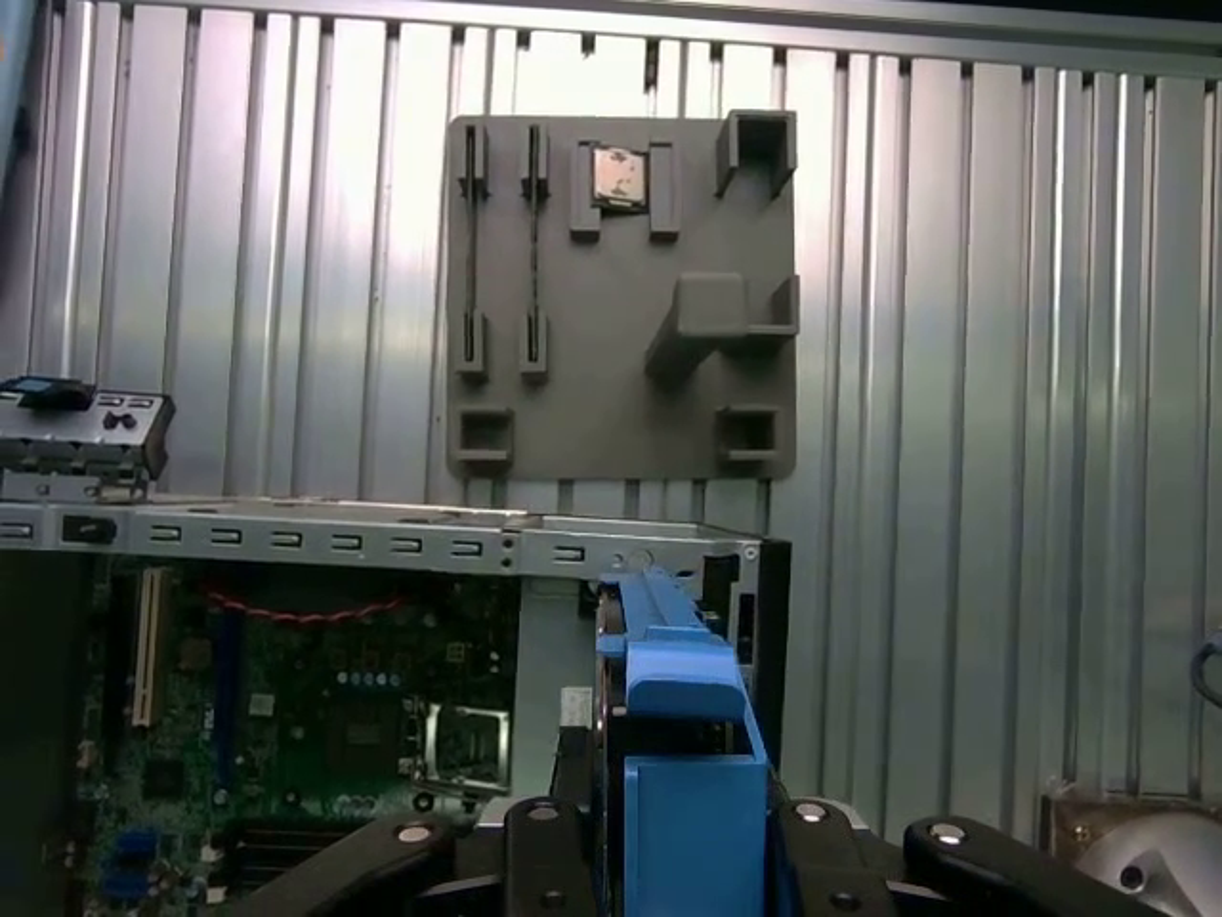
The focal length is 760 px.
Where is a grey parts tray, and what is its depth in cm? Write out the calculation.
Position in the image: (621, 285)
Edge pixels: (622, 119), (622, 478)
Span in pixels = 478 - 119 = 359 px
Physical span ≈ 21.4 cm
Depth = focal length × physical span / span in pixels = 760 × 21.4 / 359 = 45.3 cm
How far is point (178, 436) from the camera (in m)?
0.44
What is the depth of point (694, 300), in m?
0.31
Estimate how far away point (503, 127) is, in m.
0.45
